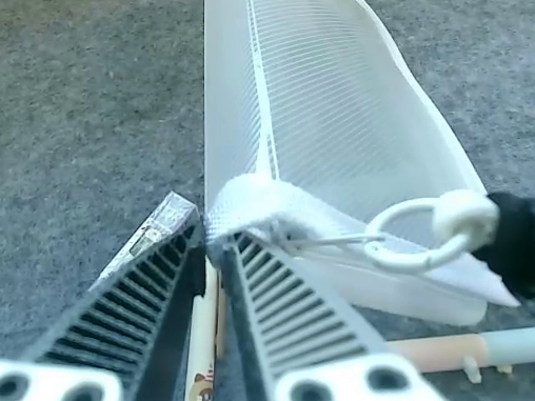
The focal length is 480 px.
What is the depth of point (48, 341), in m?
0.086
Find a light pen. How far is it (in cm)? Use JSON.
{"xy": [474, 345], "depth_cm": 19.1}
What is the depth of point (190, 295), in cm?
11.9
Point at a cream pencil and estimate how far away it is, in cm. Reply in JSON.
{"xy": [201, 353], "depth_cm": 20.4}
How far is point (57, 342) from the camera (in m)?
0.086
